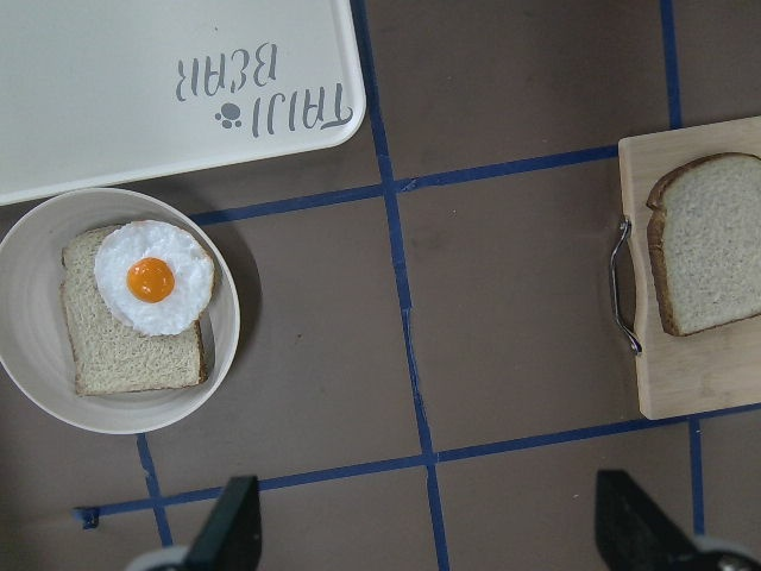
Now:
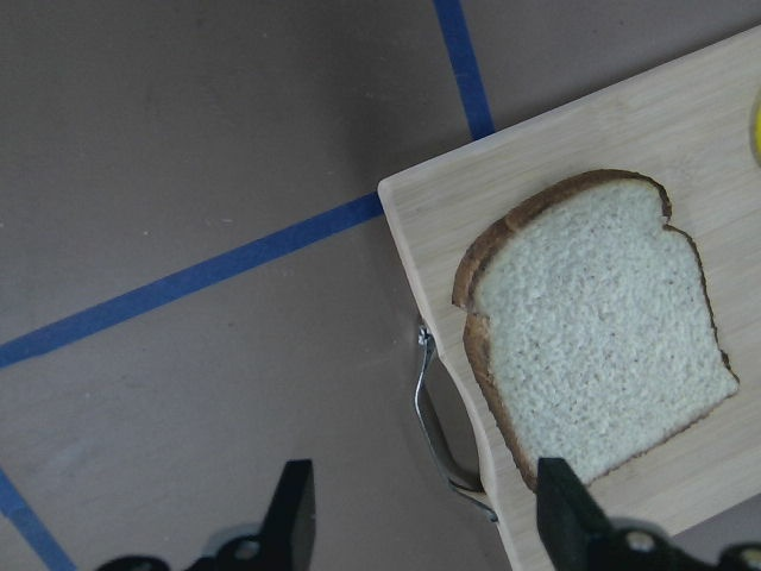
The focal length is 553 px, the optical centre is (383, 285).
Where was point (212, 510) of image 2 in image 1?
[488, 295]
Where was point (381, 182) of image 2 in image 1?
[621, 139]
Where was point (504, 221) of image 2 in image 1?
[683, 167]
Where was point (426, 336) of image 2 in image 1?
[626, 223]
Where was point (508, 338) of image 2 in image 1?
[674, 226]
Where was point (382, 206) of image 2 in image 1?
[618, 152]
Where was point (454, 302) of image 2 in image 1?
[648, 204]
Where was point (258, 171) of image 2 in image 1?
[566, 121]
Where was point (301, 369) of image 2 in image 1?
[556, 227]
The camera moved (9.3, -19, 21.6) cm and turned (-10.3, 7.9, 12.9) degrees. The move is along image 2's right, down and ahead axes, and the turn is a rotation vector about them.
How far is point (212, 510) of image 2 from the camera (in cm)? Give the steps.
Same point in image 1: (488, 295)
Lens distortion: small
Corrected for the turn = (488, 295) rotated by (10.3, -7.9, -12.9) degrees = (400, 181)
Shift in y = 181 - 510 = -329 px
Pixels from centre = 181 - 285 = -104 px
Depth = (focal length * move down - pixels from centre * move ahead) / shift = (553 * (-19) - (-104) * 21.6) / (-329) = (-10507 - (-2246.4)) / (-329) = -8260.6 / (-329) = 25.1 cm
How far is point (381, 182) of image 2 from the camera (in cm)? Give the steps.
Same point in image 1: (621, 139)
Lens distortion: small
Corrected for the turn = (621, 139) rotated by (10.3, -7.9, -12.9) degrees = (499, -8)
Shift in y = -8 - 182 = -190 px
Pixels from centre = -8 - 285 = -293 px
Depth = (focal length * move down - pixels from centre * move ahead) / shift = (553 * (-19) - (-293) * 21.6) / (-190) = (-10507 - (-6328.8)) / (-190) = -4178.2 / (-190) = 22.0 cm
